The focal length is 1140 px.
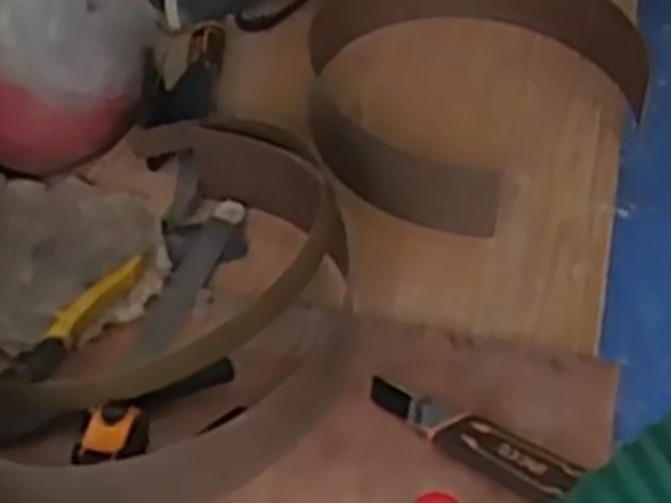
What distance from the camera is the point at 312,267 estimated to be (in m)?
0.908

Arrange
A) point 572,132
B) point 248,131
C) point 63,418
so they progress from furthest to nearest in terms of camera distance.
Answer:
point 572,132 > point 248,131 > point 63,418

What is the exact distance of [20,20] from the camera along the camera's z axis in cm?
95.6

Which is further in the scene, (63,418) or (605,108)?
(605,108)

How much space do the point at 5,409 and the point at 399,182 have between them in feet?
1.234

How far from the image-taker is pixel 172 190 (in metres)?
1.056

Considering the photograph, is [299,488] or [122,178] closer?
[299,488]

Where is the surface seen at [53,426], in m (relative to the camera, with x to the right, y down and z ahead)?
(-0.206, 0.128, 0.861)

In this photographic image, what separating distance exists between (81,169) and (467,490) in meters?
0.482

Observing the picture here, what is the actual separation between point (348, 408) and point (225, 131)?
0.897 ft

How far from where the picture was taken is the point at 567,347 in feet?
3.095

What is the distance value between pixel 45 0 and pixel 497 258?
436mm

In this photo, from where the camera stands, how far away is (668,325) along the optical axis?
161.7 cm

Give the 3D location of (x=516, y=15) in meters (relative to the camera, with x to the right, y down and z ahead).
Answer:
(0.193, -0.252, 1.204)

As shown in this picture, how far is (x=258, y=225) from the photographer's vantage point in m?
1.031

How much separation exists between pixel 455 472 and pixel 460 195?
0.270 m

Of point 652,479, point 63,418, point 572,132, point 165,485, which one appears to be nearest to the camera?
point 652,479

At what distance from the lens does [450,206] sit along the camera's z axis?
101.2cm

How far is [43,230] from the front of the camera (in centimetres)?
100.9

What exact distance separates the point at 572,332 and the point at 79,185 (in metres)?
0.458

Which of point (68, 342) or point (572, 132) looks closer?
point (68, 342)

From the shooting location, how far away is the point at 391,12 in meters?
1.207

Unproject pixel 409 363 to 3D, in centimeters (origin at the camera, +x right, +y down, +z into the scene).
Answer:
(6.0, 9.0, 91.4)
